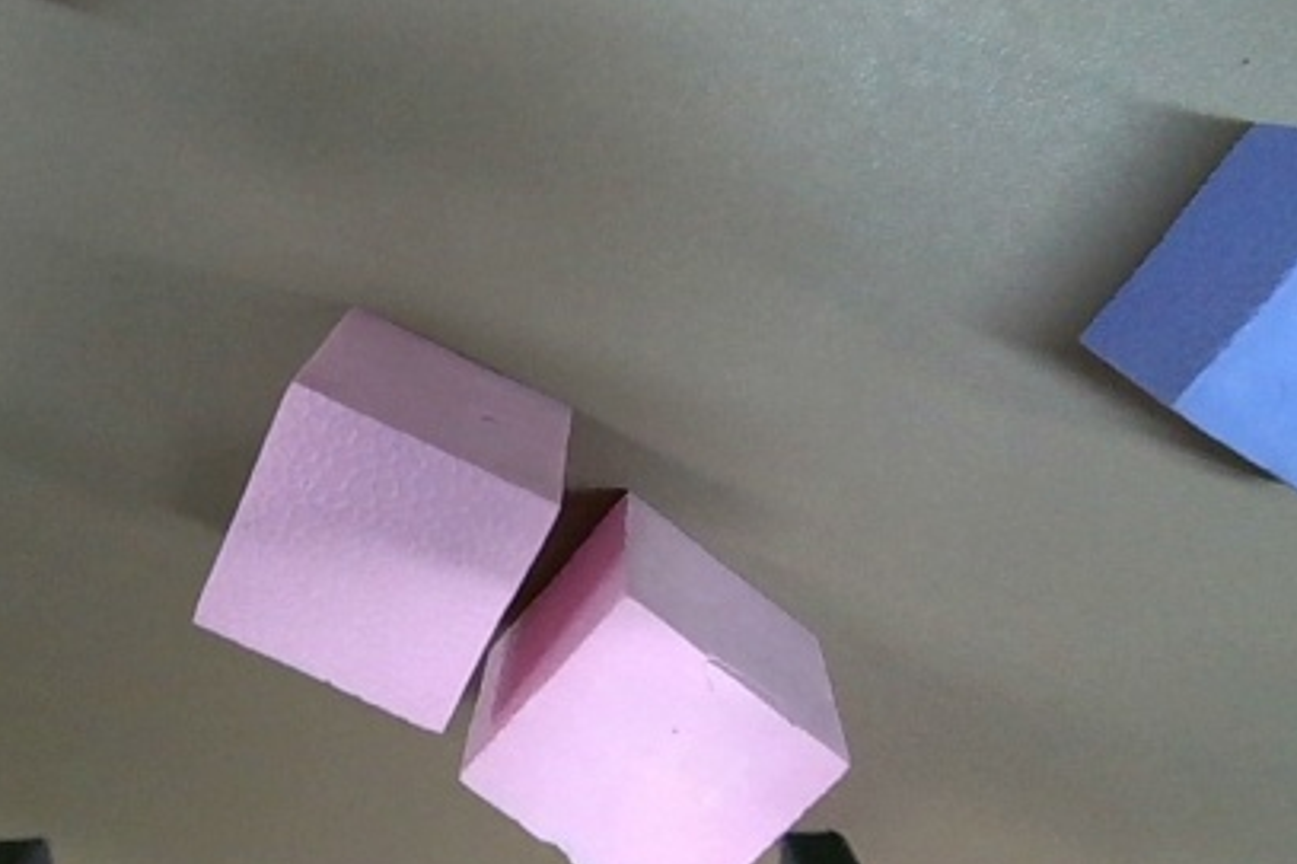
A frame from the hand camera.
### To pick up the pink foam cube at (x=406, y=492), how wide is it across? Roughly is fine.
Best guess: 6 cm.

